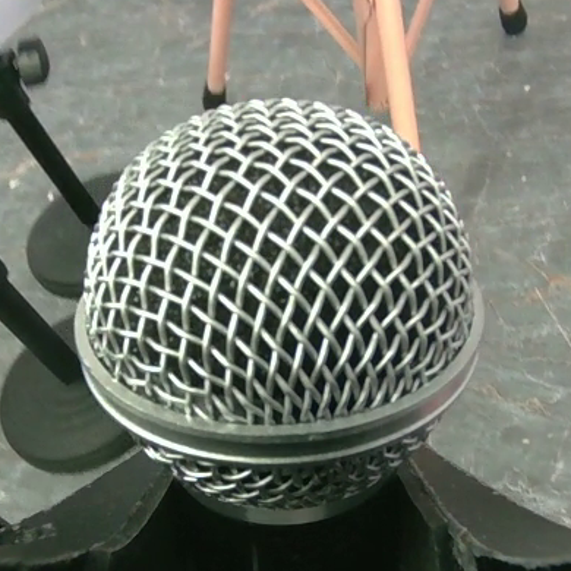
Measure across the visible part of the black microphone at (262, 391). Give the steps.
Actual size: about 4.8 cm
Opposite edges: (76, 332), (423, 443)
Size in pixels = sqrt((423 - 76)^2 + (443 - 332)^2) = 364 px
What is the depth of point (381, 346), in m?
0.075
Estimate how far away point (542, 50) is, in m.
0.485
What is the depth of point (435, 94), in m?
0.482
